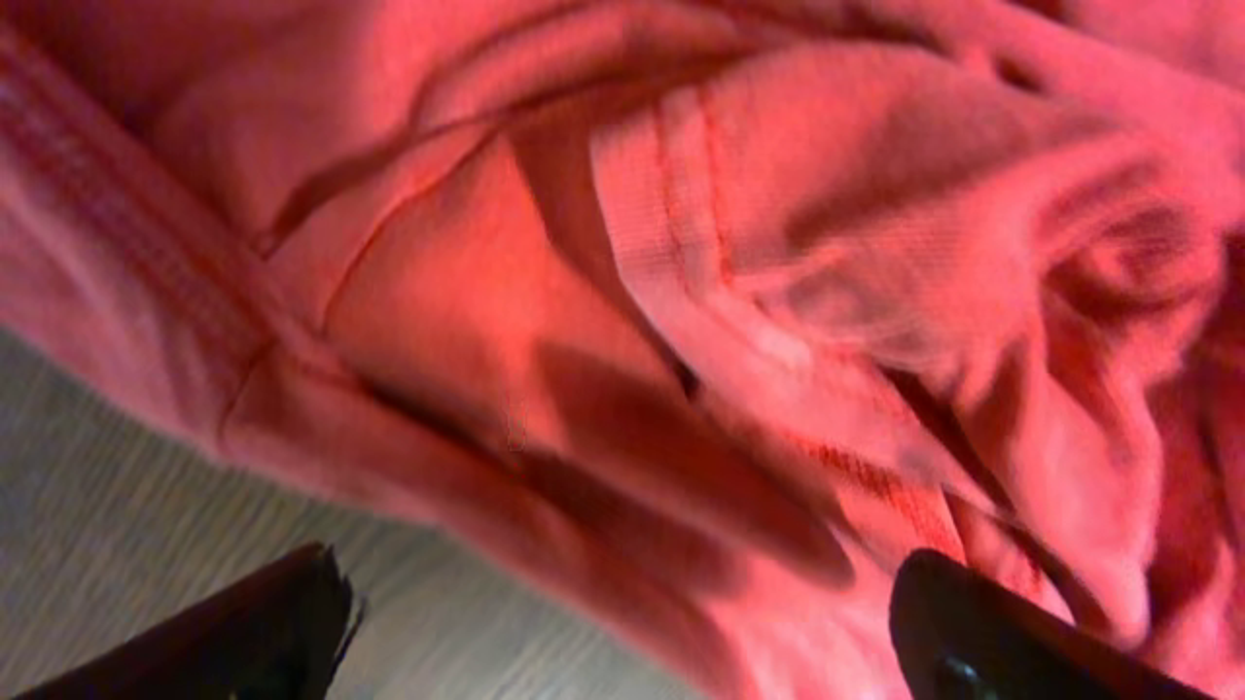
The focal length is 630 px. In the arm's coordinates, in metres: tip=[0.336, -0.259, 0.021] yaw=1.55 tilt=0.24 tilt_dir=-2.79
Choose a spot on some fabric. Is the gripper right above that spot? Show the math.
Fabric: at (714, 298)
Going straight down, the gripper lands at: (629, 496)
Offset right in the image ≈ 0.014 m
Offset up in the image ≈ 0.040 m
Image right, in the arm's axes = (cos(yaw), sin(yaw)) = (cos(1.55), sin(1.55)) = (0.021, 1.000)
Image up, in the arm's axes = (-sin(yaw), cos(yaw)) = (-1.000, 0.021)
Move = offset right × image right + offset up × image up = 0.014 × (0.021, 1.000) + 0.040 × (-1.000, 0.021) = (-0.040, 0.015) m
Goal = tip + move = (0.336, -0.259) + (-0.040, 0.015) = (0.296, -0.244) m
Distance to move = √((-0.040)² + 0.015²) = 0.043 m
Lined up (within 0.02 m)? 0.043 ≥ 0.02, so no
